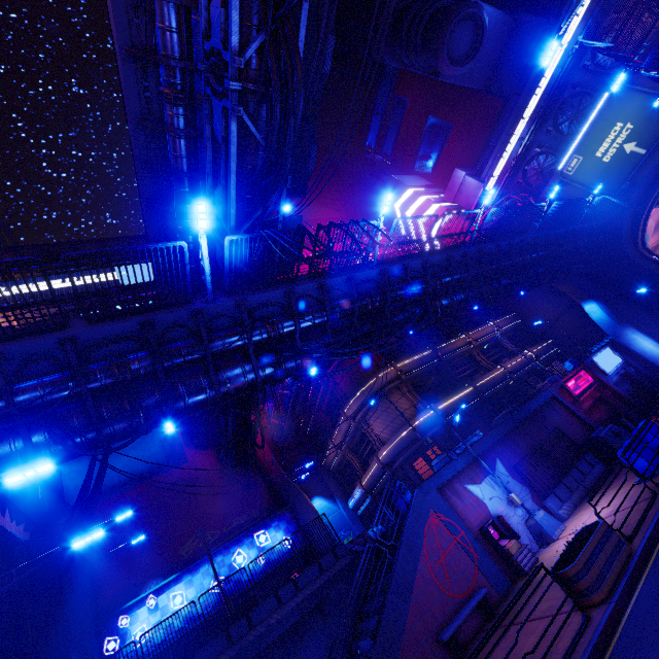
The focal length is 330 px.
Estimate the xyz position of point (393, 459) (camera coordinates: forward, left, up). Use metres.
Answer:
(24.94, -4.87, -9.86)

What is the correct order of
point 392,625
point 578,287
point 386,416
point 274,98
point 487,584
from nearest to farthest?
point 274,98 < point 392,625 < point 487,584 < point 386,416 < point 578,287

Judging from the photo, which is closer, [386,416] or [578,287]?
[386,416]

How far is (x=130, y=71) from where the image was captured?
1096 cm

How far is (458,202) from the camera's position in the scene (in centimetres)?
4416

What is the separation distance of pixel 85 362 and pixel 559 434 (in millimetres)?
23359

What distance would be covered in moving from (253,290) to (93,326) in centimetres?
496

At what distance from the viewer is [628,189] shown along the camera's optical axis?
28781mm

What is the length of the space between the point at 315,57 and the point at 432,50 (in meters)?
37.1

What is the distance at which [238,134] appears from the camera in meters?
10.5

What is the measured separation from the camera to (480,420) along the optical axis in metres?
27.0

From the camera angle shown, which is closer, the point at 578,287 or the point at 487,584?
the point at 487,584

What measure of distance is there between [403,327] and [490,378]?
1806cm

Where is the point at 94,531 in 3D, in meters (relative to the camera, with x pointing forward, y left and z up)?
(9.66, 6.90, -5.93)

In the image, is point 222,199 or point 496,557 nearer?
point 222,199

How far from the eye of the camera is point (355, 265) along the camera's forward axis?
14.5 m

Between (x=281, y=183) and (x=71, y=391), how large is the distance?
26.3ft

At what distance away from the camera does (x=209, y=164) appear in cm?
1202

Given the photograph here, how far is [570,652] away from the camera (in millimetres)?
6898

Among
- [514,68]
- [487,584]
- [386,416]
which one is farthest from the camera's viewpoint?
[514,68]

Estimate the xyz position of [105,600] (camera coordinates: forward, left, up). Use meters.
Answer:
(19.91, 13.53, -16.39)

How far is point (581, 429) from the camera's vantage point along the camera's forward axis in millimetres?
20000

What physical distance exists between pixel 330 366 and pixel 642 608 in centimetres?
1090
